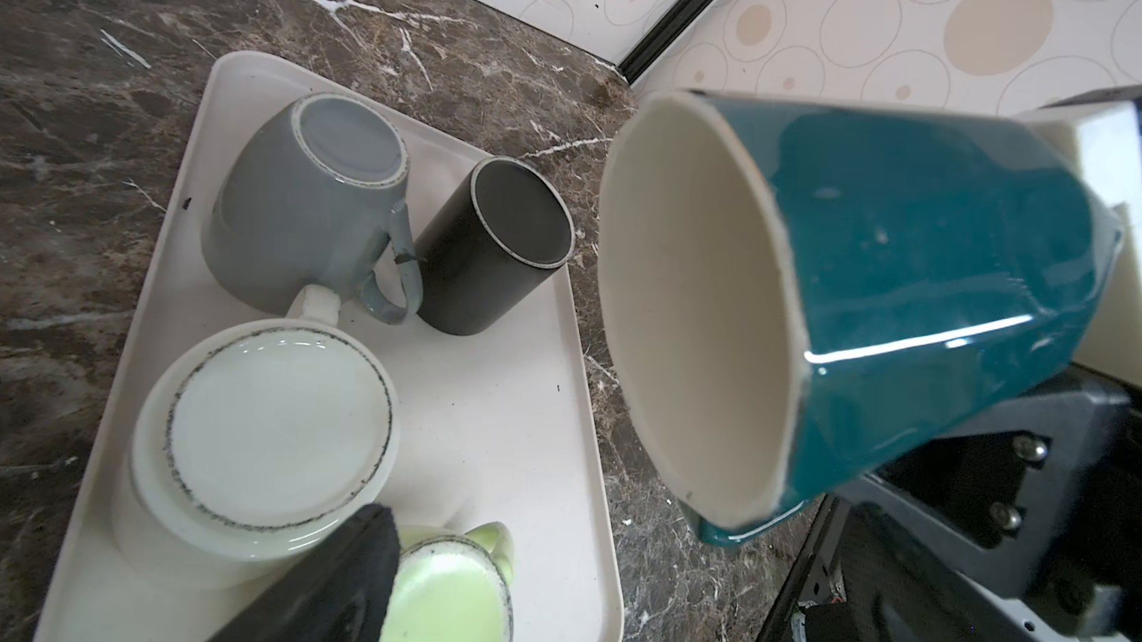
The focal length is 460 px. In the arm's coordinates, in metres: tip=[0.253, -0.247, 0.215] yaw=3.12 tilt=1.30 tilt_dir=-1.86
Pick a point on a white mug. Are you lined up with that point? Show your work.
White mug: pixel (266, 436)
Where the gripper would land if lowered vertically: (613, 536)
Offset right in the image ≈ -0.051 m
Offset up in the image ≈ 0.045 m
Image right, in the arm's axes = (cos(yaw), sin(yaw)) = (cos(3.12), sin(3.12)) = (-1.000, 0.022)
Image up, in the arm's axes = (-sin(yaw), cos(yaw)) = (-0.022, -1.000)
Move = offset right · image right + offset up · image up = -0.051 · (-1.000, 0.022) + 0.045 · (-0.022, -1.000) = (0.050, -0.046) m
Goal = tip + move = (0.253, -0.247) + (0.050, -0.046) = (0.303, -0.293) m
Length of the move = √(0.050² + (-0.046)²) = 0.068 m
Lined up (within 0.02 m)? 0.068 ≥ 0.02, so no
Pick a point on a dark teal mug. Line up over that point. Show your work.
Dark teal mug: pixel (870, 309)
Where the gripper would land if lowered vertically: (613, 536)
Offset right in the image ≈ -0.009 m, ignoring height (the point only appears right of the landing spot because of the viewpoint)
Offset up in the image ≈ 0.015 m
Image right, in the arm's axes = (cos(yaw), sin(yaw)) = (cos(3.12), sin(3.12)) = (-1.000, 0.022)
Image up, in the arm's axes = (-sin(yaw), cos(yaw)) = (-0.022, -1.000)
Move = offset right · image right + offset up · image up = -0.009 · (-1.000, 0.022) + 0.015 · (-0.022, -1.000) = (0.009, -0.015) m
Goal = tip + move = (0.253, -0.247) + (0.009, -0.015) = (0.262, -0.262) m
Length of the move = √(0.009² + (-0.015)²) = 0.017 m
Lined up already (within 0.02 m)? 0.017 < 0.02, so yes
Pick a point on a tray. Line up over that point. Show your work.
Tray: pixel (498, 456)
Where the gripper would land if lowered vertically: (613, 536)
Offset right in the image ≈ 0.087 m, ignoring height (the point only appears left of the landing spot because of the viewpoint)
Offset up in the image ≈ 0.096 m
Image right, in the arm's axes = (cos(yaw), sin(yaw)) = (cos(3.12), sin(3.12)) = (-1.000, 0.022)
Image up, in the arm's axes = (-sin(yaw), cos(yaw)) = (-0.022, -1.000)
Move = offset right · image right + offset up · image up = 0.087 · (-1.000, 0.022) + 0.096 · (-0.022, -1.000) = (-0.089, -0.094) m
Goal = tip + move = (0.253, -0.247) + (-0.089, -0.094) = (0.164, -0.341) m
Length of the move = √((-0.089)² + (-0.094)²) = 0.129 m
Lined up already (within 0.02 m)? 0.129 ≥ 0.02, so no
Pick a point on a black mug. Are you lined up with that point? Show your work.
Black mug: pixel (498, 238)
Where the gripper would land if lowered vertically: (613, 536)
Offset right in the image ≈ 0.009 m, ignoring height (the point only appears left of the landing spot because of the viewpoint)
Offset up in the image ≈ 0.166 m
Image right, in the arm's axes = (cos(yaw), sin(yaw)) = (cos(3.12), sin(3.12)) = (-1.000, 0.022)
Image up, in the arm's axes = (-sin(yaw), cos(yaw)) = (-0.022, -1.000)
Move = offset right · image right + offset up · image up = 0.009 · (-1.000, 0.022) + 0.166 · (-0.022, -1.000) = (-0.013, -0.166) m
Goal = tip + move = (0.253, -0.247) + (-0.013, -0.166) = (0.240, -0.413) m
Length of the move = √((-0.013)² + (-0.166)²) = 0.167 m
Lined up (within 0.02 m)? 0.167 ≥ 0.02, so no
